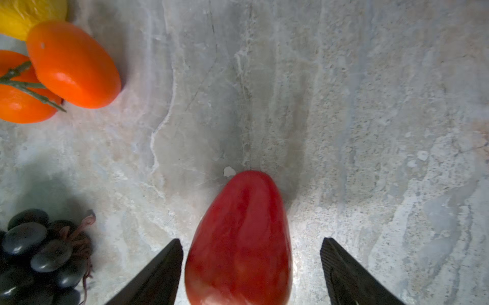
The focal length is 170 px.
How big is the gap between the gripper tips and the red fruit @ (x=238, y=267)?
0.018 metres from the fingertips.

